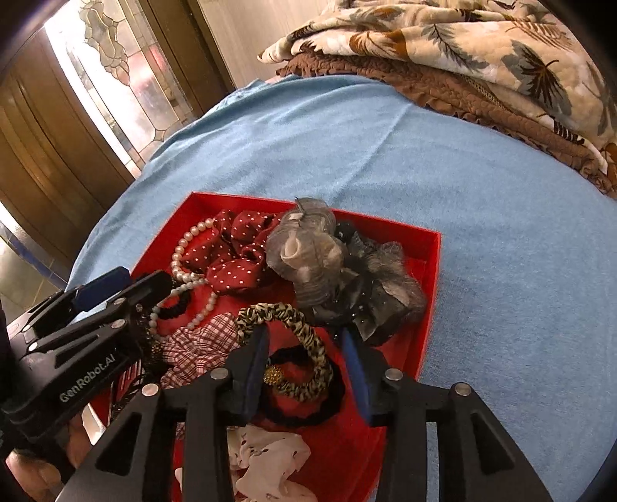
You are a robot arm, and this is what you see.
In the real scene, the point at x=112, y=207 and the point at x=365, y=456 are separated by 20.8 inches, point to point.
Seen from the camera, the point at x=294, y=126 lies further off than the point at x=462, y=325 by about 7.8 inches.
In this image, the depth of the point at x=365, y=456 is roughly 4.2 inches.
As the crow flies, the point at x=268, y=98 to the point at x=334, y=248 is 17.9 inches.
